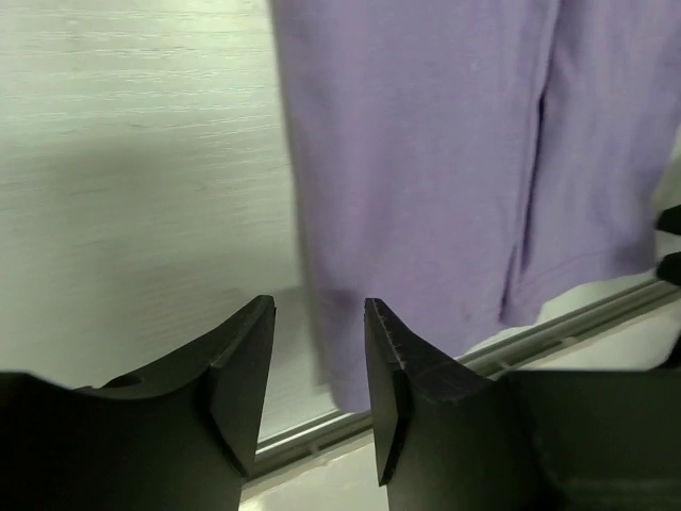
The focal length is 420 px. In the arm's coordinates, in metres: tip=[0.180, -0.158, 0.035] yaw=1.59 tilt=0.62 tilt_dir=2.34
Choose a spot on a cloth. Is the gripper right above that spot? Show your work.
Cloth: pixel (433, 164)
Where the gripper would land: (289, 274)
Offset right in the image: about 0.066 m
Offset up in the image: about 0.039 m
Image right, in the arm's axes = (cos(yaw), sin(yaw)) = (cos(1.59), sin(1.59)) = (-0.019, 1.000)
Image up, in the arm's axes = (-sin(yaw), cos(yaw)) = (-1.000, -0.019)
Move = offset right * image right + offset up * image up = 0.066 * (-0.019, 1.000) + 0.039 * (-1.000, -0.019) = (-0.040, 0.065) m
Target = tip + move = (0.180, -0.158) + (-0.040, 0.065) = (0.140, -0.093) m
Distance to move = sqrt((-0.040)^2 + 0.065^2) = 0.076 m
Lined up (within 0.02 m)? 0.076 >= 0.02, so no
